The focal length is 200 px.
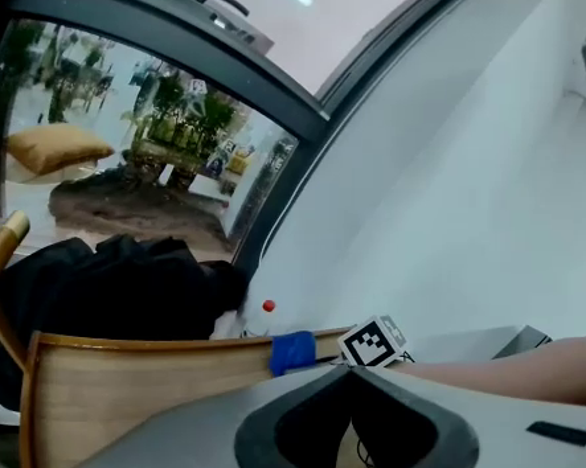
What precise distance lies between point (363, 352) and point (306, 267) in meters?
0.287

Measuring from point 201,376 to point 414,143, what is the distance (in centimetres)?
53.7

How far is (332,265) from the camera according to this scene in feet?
1.395

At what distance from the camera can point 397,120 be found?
380 millimetres

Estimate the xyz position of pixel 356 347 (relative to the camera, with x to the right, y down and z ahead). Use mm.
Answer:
(76, 144, 218)

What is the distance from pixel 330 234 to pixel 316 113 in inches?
12.57

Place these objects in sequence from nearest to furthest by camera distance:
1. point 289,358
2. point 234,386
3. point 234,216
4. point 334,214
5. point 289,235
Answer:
point 234,386
point 289,358
point 334,214
point 289,235
point 234,216

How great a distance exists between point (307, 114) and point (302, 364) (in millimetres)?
558

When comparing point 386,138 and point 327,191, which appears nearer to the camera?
point 386,138

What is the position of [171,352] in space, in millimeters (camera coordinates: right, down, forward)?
(-182, 156, 244)

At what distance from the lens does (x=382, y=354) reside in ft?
0.650

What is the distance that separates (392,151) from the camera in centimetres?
37.5

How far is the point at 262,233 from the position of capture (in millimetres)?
648

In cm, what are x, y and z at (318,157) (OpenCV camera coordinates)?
(6.1, -20.4, 52.8)

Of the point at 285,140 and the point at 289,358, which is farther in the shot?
the point at 285,140

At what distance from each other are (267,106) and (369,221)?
1.172ft

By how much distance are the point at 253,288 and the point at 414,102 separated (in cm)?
67.4

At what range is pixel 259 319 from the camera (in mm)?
542

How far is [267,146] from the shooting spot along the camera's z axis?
741mm

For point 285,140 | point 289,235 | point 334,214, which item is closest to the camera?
point 334,214

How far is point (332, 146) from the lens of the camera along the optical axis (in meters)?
0.509

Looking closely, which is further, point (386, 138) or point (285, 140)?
point (285, 140)

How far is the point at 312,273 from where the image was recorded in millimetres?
465
